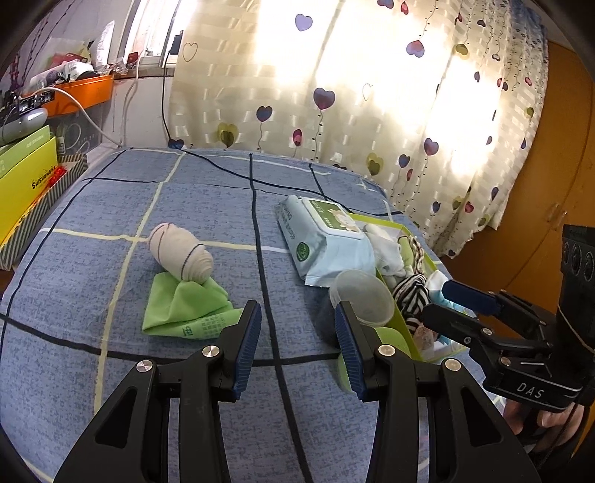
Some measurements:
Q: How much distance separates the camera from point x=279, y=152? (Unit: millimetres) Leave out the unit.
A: 597
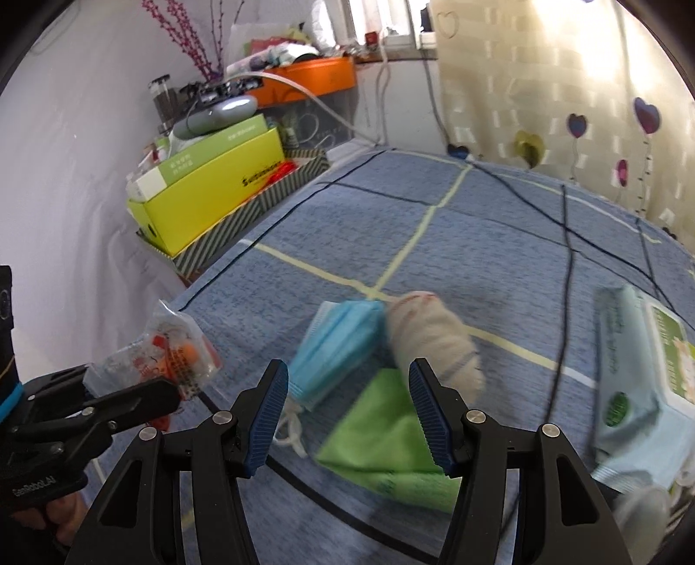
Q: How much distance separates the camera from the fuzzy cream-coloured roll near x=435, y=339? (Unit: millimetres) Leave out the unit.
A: 144
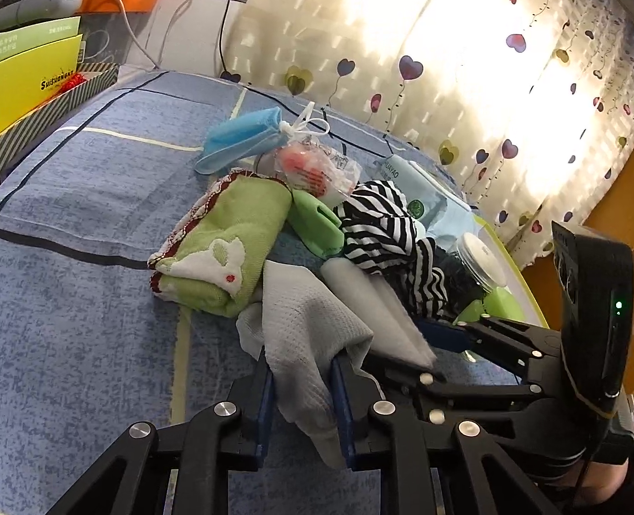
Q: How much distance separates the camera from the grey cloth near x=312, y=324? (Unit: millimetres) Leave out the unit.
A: 109
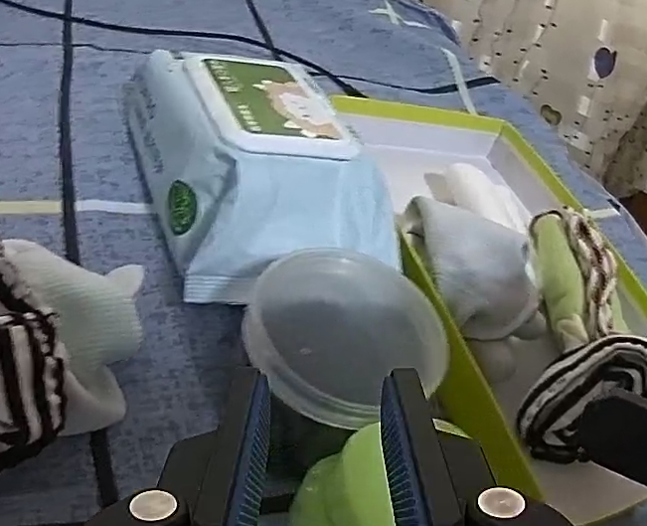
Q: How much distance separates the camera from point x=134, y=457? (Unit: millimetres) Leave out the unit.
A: 205
